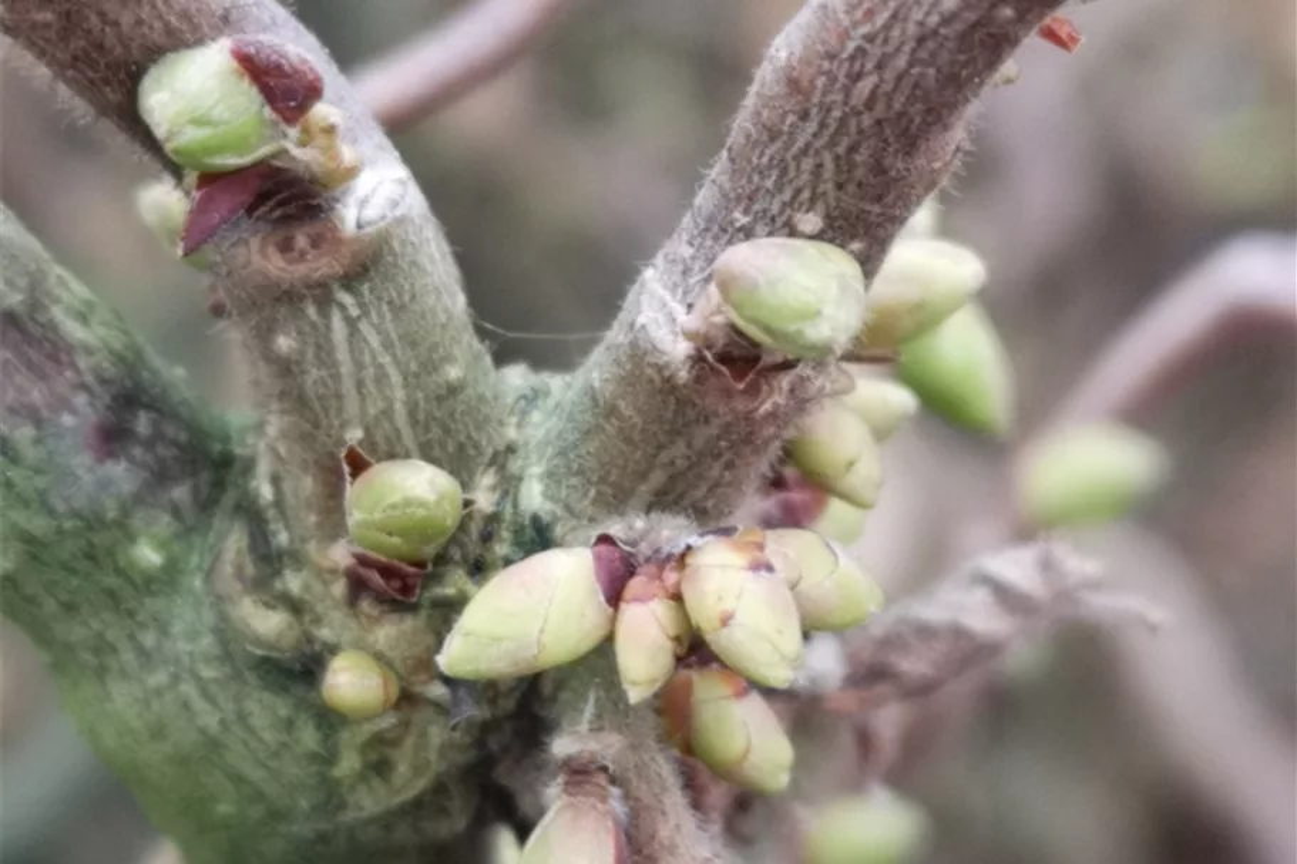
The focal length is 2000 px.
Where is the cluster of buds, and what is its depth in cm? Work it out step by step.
Position in the image: (672, 627)
Edge pixels: (454, 627), (860, 622)
Size in the image = sqrt((860 - 454)^2 + (627 - 622)^2) = 406 px
Physical size: about 1.4 cm
Depth = focal length * physical size / size in the image = 2000 * 1.4 / 406 = 6.9 cm
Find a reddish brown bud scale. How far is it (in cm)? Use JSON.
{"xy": [279, 76], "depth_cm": 6.2}
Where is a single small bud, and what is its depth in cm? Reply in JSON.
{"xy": [537, 614], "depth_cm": 6.6}
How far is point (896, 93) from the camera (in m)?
0.06
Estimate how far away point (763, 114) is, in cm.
6.2
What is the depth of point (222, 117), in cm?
6.0
